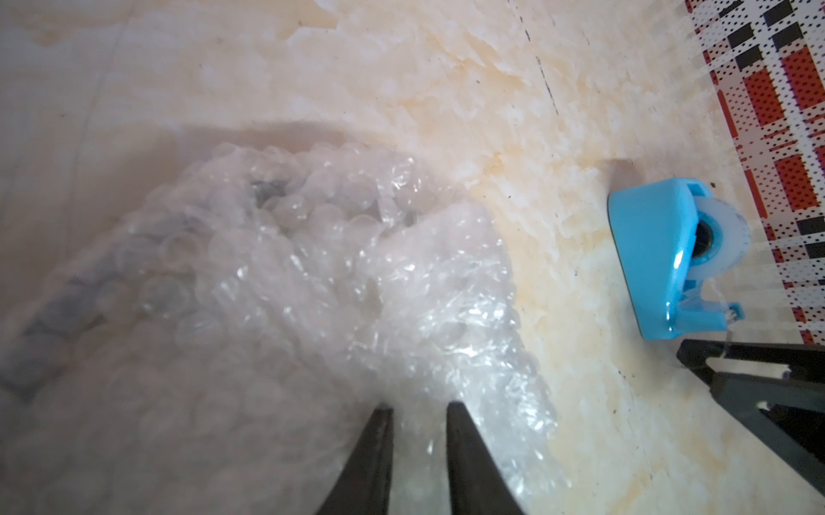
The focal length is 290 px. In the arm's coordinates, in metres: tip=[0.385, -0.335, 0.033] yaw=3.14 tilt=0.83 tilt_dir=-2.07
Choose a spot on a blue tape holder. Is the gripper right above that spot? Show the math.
Blue tape holder: pixel (647, 267)
Going straight down, the gripper lands at: (413, 417)
Offset right in the image ~ 0.178 m
Offset up in the image ~ 0.063 m
Image right, in the arm's axes = (cos(yaw), sin(yaw)) = (cos(3.14), sin(3.14)) = (-1.000, 0.002)
Image up, in the arm's axes = (-sin(yaw), cos(yaw)) = (-0.002, -1.000)
Move = offset right * image right + offset up * image up = 0.178 * (-1.000, 0.002) + 0.063 * (-0.002, -1.000) = (-0.178, -0.063) m
New position = tip + move = (0.385, -0.335) + (-0.178, -0.063) = (0.207, -0.398) m
Distance to move = sqrt((-0.178)**2 + (-0.063)**2) = 0.189 m
Lined up (within 0.02 m)? 0.189 >= 0.02, so no
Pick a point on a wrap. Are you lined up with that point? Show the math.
Wrap: pixel (290, 276)
Going straight down, the gripper lands at: (413, 417)
Offset right in the image ~ -0.042 m
Offset up in the image ~ 0.041 m
Image right, in the arm's axes = (cos(yaw), sin(yaw)) = (cos(3.14), sin(3.14)) = (-1.000, 0.002)
Image up, in the arm's axes = (-sin(yaw), cos(yaw)) = (-0.002, -1.000)
Move = offset right * image right + offset up * image up = -0.042 * (-1.000, 0.002) + 0.041 * (-0.002, -1.000) = (0.042, -0.041) m
New position = tip + move = (0.385, -0.335) + (0.042, -0.041) = (0.427, -0.376) m
Distance to move = sqrt(0.042**2 + (-0.041)**2) = 0.059 m
Lined up (within 0.02 m)? 0.059 >= 0.02, so no
